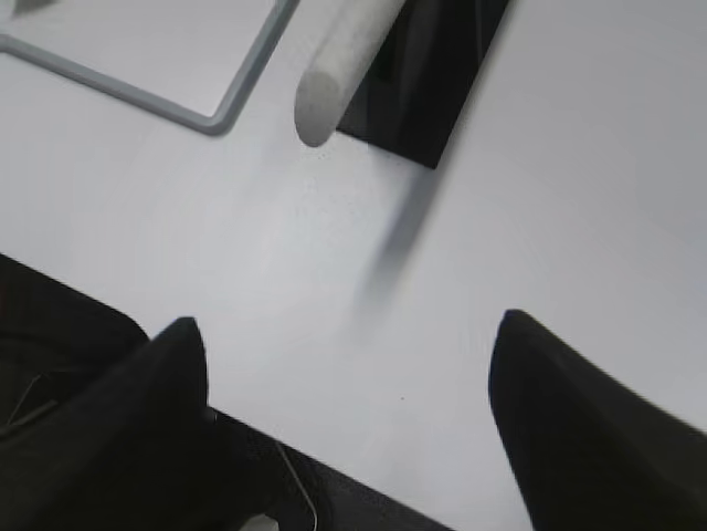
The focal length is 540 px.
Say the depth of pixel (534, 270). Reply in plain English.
Approximately 12.8 inches.
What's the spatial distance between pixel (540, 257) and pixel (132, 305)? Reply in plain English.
It comes to 9.7 inches.
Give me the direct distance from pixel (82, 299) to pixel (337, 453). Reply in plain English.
Straight line: 6.9 inches.
